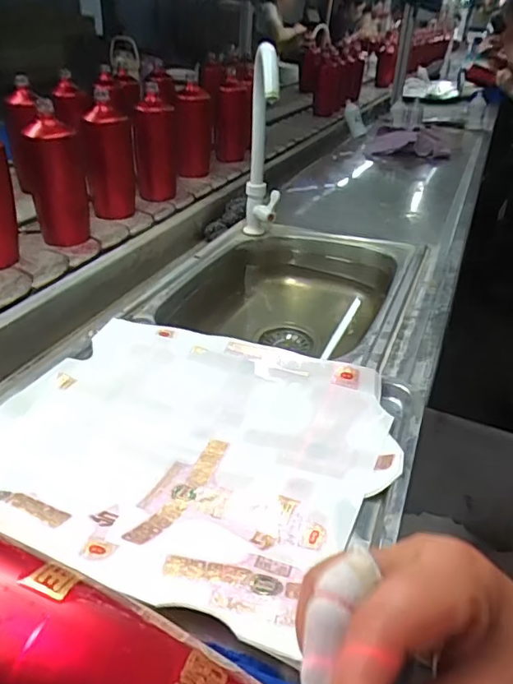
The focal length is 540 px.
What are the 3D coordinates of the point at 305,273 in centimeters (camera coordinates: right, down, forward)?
(9.4, -13.2, 104.9)

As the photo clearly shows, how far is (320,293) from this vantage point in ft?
3.106

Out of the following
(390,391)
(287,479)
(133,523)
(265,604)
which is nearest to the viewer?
(265,604)

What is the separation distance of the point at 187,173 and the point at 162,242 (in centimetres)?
41.6

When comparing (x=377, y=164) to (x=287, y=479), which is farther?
(x=377, y=164)

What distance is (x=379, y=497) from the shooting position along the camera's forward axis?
432mm

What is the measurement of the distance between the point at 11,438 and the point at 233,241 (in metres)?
0.608

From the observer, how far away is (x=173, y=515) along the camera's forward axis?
420 millimetres

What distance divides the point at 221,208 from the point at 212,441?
668mm

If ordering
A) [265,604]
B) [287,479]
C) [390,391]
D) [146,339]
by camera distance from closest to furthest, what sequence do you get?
[265,604], [287,479], [390,391], [146,339]

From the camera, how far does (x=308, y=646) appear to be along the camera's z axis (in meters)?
0.196

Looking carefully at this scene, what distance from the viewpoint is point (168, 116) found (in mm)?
1105

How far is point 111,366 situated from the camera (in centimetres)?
61.0

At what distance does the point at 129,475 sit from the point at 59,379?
0.170 m

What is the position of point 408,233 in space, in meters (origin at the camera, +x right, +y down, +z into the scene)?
(0.324, -0.231, 1.162)

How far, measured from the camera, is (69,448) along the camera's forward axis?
0.489 meters

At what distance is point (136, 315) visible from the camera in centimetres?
73.1

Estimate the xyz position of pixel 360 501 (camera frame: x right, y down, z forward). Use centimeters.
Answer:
(8.3, 12.7, 43.2)

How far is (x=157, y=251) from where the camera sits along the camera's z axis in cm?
93.8

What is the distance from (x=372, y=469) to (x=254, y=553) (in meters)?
0.130

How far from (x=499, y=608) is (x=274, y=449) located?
0.309 metres

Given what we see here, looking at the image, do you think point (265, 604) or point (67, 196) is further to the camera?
point (67, 196)

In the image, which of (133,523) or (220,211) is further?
(220,211)
